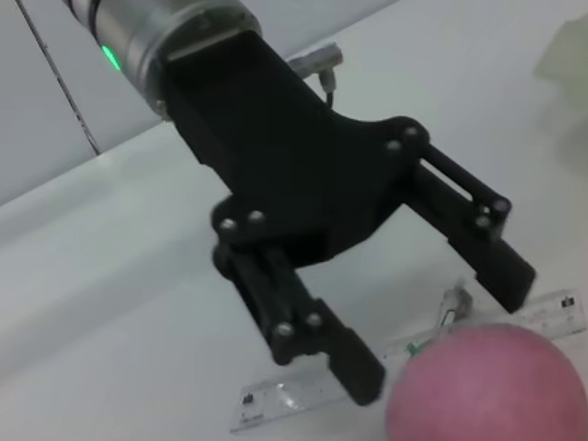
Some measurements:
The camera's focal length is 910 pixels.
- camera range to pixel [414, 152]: 33.5 cm
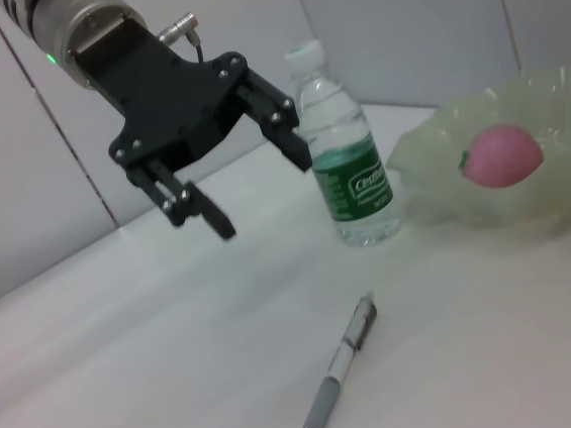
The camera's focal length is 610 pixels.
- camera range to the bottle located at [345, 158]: 51.0 cm
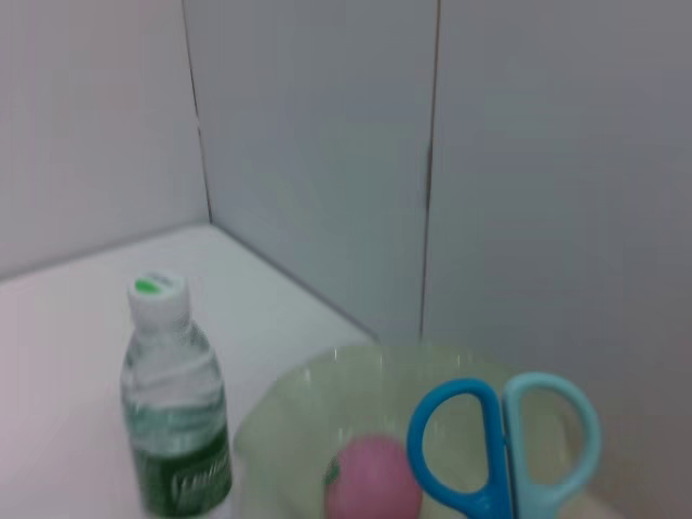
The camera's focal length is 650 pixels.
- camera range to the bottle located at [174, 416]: 37.8 cm
